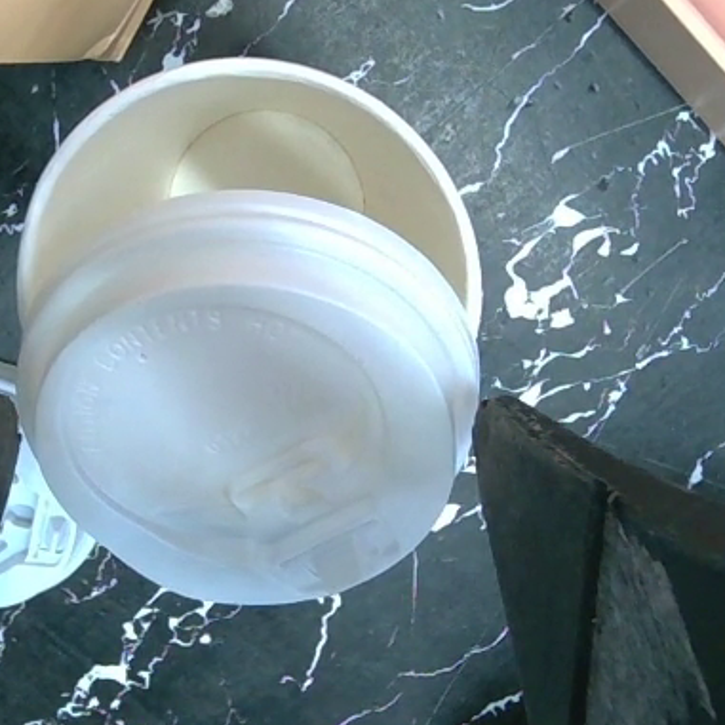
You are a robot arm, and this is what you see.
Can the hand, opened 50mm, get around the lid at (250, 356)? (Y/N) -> N.
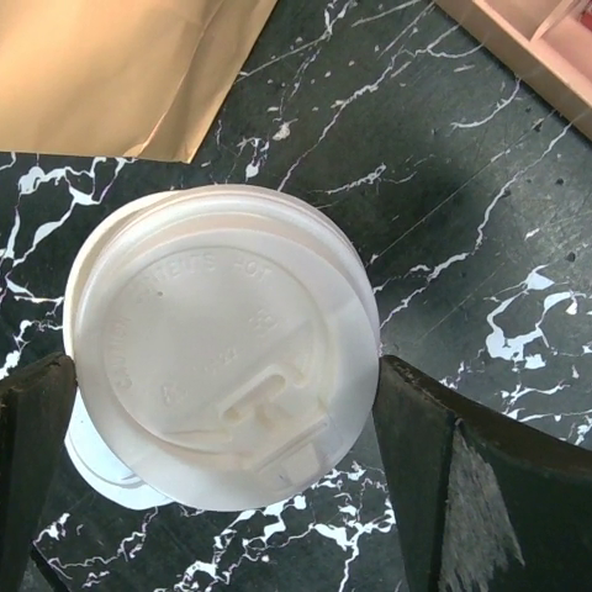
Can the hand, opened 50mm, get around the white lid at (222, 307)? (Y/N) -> N.
